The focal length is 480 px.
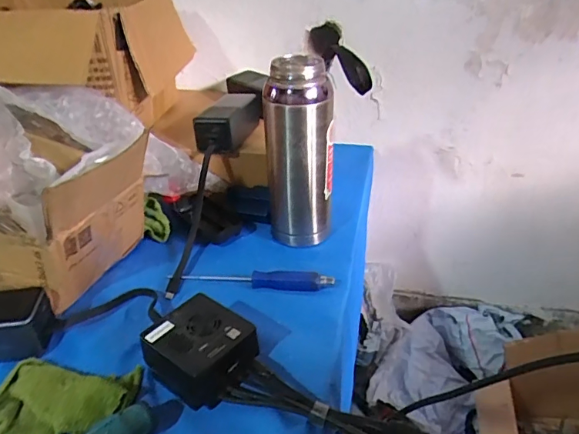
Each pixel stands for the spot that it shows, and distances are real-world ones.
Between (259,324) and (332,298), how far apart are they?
0.082 meters

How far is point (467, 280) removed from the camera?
3.156 ft

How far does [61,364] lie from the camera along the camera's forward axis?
443mm

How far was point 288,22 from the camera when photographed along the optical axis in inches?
30.28

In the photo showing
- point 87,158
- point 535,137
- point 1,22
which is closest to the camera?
point 87,158

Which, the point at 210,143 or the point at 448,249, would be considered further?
the point at 448,249

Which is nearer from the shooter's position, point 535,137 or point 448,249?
point 535,137

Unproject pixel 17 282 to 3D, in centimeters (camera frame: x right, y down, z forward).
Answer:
(-28.0, 6.7, 49.1)

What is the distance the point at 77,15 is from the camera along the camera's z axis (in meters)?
0.551

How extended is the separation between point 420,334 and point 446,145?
0.379m

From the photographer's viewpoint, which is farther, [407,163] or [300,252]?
[407,163]

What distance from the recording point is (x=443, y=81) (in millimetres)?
767

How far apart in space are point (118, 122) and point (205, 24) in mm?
320

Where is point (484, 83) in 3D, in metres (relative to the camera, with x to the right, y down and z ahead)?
(0.311, -0.213, 0.760)

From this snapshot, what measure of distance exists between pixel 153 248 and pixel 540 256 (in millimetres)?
706

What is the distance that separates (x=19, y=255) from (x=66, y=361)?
0.381 feet

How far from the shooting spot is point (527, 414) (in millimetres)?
948

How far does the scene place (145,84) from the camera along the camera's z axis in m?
0.628

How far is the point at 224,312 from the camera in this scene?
1.437ft

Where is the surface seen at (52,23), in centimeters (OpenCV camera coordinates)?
(-27.7, -22.7, 55.8)

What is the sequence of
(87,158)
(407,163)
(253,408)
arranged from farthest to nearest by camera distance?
1. (407,163)
2. (87,158)
3. (253,408)

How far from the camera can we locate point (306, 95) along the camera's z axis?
50.9 centimetres

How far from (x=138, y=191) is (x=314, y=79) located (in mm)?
240
